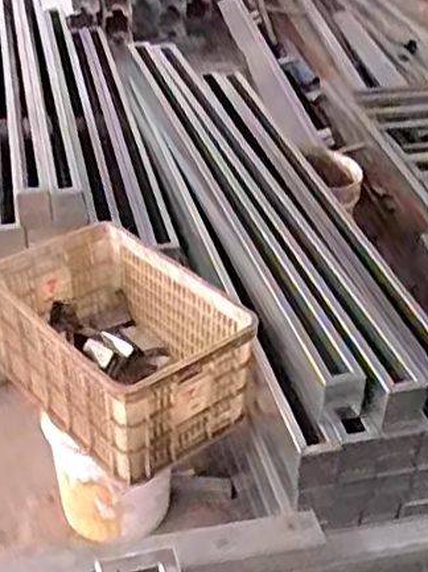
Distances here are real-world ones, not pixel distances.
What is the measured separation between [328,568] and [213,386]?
76.1cm

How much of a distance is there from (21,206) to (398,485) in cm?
126.4

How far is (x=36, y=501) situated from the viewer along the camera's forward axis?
2159mm

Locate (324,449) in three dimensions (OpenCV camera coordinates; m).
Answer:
(0.206, 0.308, 1.460)

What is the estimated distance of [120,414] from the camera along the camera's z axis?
145.1 cm

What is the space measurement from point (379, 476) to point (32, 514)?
1.062 meters

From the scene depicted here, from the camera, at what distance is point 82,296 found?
196.5cm

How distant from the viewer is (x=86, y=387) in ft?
4.947

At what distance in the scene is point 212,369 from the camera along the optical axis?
1.574 metres

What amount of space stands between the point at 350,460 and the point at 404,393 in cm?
16.4

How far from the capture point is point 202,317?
1.791 meters

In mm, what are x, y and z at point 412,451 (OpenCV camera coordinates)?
(388, 324, 1528)

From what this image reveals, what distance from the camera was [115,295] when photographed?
77.94 inches

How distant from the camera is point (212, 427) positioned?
1693 mm

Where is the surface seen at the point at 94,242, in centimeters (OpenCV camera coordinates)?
(-30.1, -10.8, 197.4)

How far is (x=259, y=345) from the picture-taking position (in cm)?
162.1
